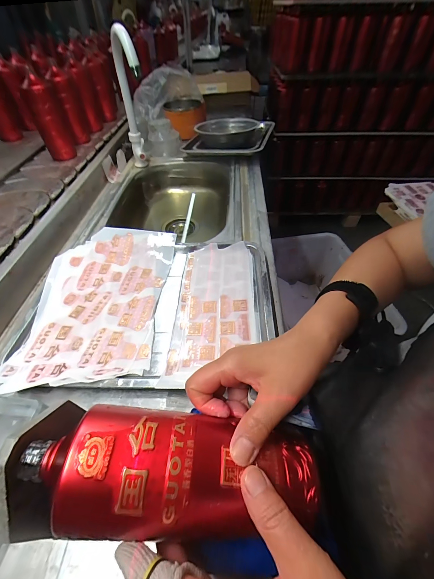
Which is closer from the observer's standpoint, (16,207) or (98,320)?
(98,320)

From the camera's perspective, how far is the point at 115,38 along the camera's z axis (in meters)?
0.56

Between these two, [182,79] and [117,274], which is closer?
[117,274]

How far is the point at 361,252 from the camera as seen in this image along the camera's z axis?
351 mm

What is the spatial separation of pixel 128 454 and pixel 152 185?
897mm

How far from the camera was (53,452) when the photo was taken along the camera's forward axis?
196 millimetres

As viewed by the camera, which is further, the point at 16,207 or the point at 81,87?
the point at 81,87

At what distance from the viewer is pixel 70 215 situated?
24.98 inches

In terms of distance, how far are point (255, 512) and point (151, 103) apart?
114.5cm

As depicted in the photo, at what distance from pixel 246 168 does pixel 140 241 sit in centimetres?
44.6

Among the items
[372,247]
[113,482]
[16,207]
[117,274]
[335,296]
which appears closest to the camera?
[113,482]

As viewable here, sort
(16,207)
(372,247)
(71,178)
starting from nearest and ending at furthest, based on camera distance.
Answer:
(372,247) < (16,207) < (71,178)

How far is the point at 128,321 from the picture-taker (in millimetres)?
415

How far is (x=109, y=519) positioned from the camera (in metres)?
0.17

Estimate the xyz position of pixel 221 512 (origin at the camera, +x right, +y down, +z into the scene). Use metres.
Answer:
(0.003, 0.154, 0.178)

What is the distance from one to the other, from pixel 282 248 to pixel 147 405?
1085mm

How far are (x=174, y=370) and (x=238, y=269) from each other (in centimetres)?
22.0

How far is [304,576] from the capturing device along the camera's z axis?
137 millimetres

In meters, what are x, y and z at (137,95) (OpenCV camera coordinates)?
(-0.287, -0.697, 0.927)

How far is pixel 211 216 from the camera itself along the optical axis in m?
0.91

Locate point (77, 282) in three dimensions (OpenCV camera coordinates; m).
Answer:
(-0.257, -0.012, 0.474)

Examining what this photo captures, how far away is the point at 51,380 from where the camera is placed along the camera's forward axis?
1.088ft

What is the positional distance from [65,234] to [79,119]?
56.3cm
